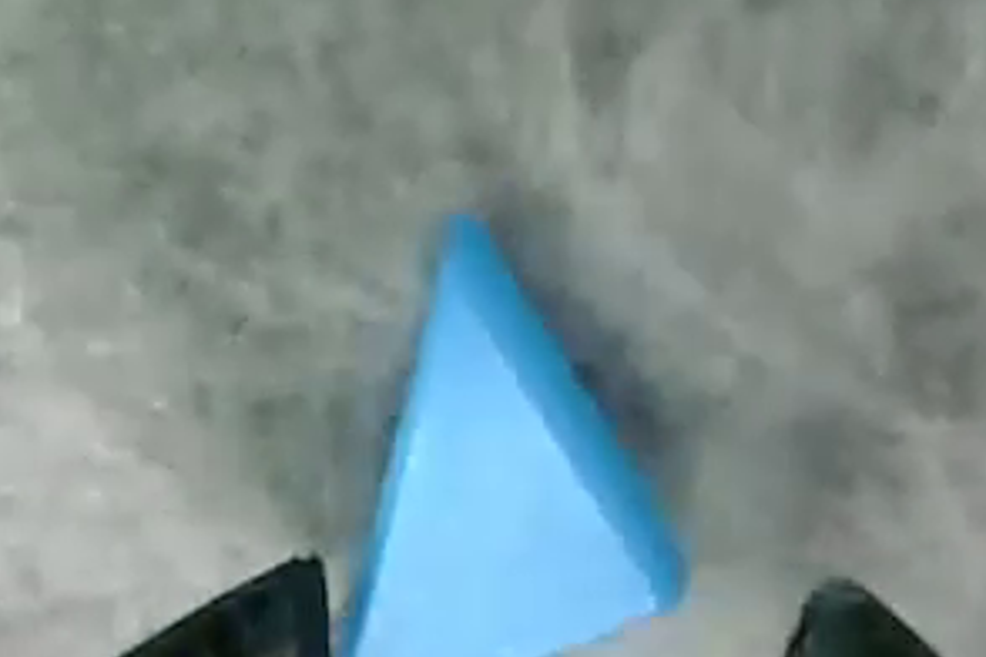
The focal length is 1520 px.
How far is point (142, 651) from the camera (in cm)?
11.1
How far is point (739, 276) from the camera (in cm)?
11.2
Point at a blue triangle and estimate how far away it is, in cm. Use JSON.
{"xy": [494, 494], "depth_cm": 11.4}
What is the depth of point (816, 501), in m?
0.122
